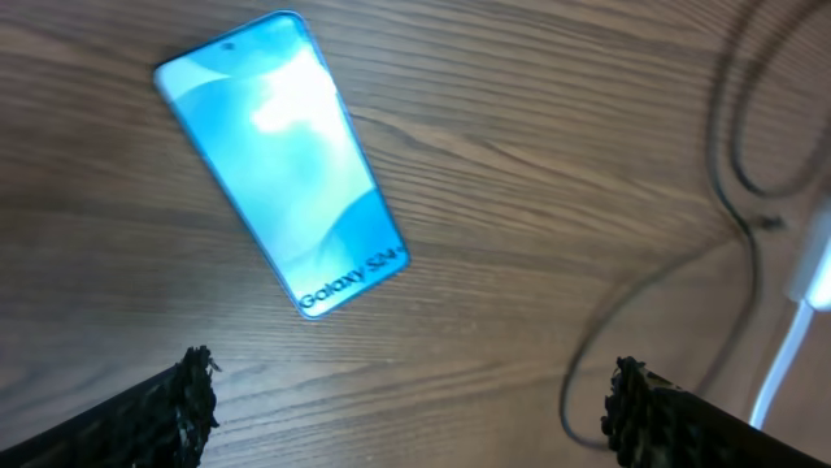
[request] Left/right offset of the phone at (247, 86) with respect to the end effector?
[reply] Maybe 0.083 meters left.
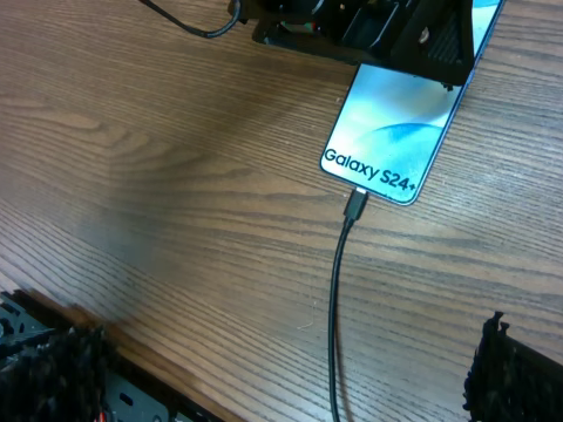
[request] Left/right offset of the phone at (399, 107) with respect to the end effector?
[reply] Maybe 0.073 meters right.
